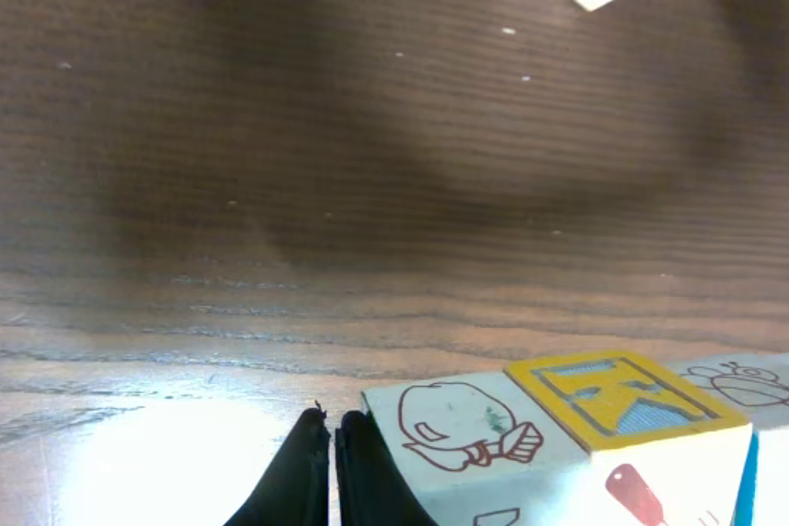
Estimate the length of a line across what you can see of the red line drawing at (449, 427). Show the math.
Actual size ≈ 2.4 cm
Endpoints: (401, 427), (535, 427)
Apparent size = 535 - 401 = 134 px
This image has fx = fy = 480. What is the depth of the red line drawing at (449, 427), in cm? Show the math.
Distance = focal length · actual size / apparent size = 480 · 2.4 / 134 = 8.6 cm
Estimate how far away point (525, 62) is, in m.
0.174
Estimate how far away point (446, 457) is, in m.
0.079
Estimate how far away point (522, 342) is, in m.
0.185
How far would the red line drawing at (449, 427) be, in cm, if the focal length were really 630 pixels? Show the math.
Distance = focal length · actual size / apparent size = 630 · 2.4 / 134 = 11.3 cm
